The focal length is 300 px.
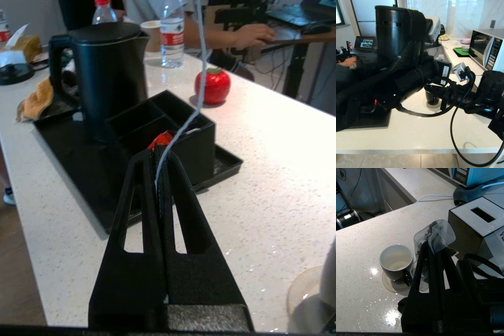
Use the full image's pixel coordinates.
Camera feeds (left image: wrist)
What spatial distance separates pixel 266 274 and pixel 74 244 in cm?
23.3

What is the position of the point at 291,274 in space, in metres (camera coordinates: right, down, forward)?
(0.133, 0.116, 0.345)

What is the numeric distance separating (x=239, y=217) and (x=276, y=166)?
0.435 ft

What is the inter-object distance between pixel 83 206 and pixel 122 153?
0.102m

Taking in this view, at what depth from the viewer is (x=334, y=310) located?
27.2cm

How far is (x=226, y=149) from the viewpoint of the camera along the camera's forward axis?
21.30 inches

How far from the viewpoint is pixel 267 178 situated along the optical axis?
47.6cm

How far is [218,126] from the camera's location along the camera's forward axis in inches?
23.76

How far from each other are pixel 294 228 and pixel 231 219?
2.96 inches

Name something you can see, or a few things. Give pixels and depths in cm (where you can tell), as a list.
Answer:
- black kettle [109, 71]: 49.0 cm
- red packet [161, 139]
- black tray [80, 154]: 54.4 cm
- organizer box [183, 135]

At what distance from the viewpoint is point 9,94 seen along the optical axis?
80.4cm

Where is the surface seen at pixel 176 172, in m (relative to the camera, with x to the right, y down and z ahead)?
(0.003, 0.002, 0.113)

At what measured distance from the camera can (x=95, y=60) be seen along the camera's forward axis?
18.87 inches

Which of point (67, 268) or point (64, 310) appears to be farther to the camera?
point (67, 268)

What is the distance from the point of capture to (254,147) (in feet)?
1.775

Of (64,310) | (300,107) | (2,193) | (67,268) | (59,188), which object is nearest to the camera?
(64,310)

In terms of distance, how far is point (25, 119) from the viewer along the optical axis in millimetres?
676

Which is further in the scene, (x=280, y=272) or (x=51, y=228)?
(x=51, y=228)
